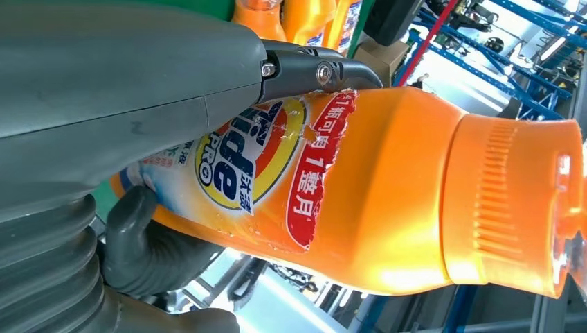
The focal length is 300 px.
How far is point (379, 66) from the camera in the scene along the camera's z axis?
36.88 inches
